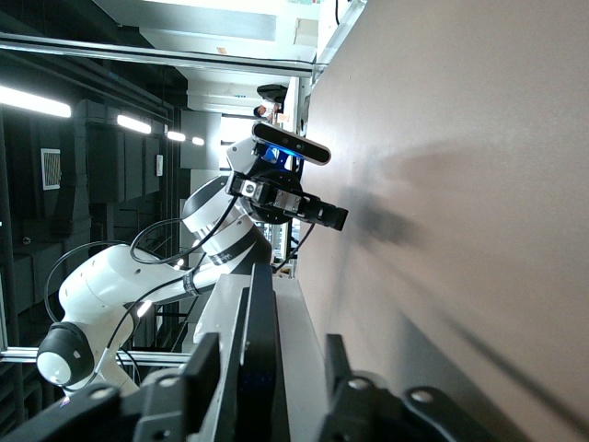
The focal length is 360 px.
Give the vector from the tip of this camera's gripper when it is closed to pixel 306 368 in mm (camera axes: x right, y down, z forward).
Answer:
(16, 23, 38)

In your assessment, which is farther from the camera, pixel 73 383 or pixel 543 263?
pixel 73 383

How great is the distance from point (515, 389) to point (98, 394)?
0.211 metres

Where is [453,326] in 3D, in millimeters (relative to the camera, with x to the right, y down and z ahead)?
(118, 79, 268)

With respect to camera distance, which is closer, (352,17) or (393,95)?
(393,95)

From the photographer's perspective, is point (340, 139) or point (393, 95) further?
point (340, 139)

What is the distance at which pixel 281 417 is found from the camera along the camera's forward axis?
145 mm

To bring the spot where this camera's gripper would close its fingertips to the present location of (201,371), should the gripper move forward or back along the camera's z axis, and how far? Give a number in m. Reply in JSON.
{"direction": "back", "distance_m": 0.036}

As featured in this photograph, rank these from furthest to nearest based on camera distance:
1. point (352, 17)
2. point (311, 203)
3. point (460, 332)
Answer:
point (352, 17), point (311, 203), point (460, 332)

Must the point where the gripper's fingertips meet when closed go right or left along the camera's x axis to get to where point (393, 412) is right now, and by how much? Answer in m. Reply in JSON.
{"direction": "right", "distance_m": 0.040}

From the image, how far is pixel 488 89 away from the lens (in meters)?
0.240

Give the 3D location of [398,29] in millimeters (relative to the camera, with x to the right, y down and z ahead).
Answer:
(120, -231, 421)

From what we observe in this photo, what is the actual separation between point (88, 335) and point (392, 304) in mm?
515

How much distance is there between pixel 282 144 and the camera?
412mm

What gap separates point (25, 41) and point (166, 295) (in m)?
1.152

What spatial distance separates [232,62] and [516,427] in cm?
126.3

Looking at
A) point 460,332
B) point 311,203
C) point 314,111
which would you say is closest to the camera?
point 460,332

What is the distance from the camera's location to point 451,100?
0.947 ft

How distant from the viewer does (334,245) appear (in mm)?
715

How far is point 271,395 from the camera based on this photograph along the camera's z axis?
0.473 feet

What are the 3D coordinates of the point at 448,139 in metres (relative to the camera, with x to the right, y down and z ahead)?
(0.124, -0.068, 0.290)

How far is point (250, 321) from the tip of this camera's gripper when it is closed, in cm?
2.1

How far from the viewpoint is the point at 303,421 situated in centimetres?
16.0

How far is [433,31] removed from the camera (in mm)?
326

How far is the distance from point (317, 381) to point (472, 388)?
122 mm

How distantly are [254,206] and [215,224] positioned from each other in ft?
0.247

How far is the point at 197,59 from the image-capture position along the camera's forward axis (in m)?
1.208
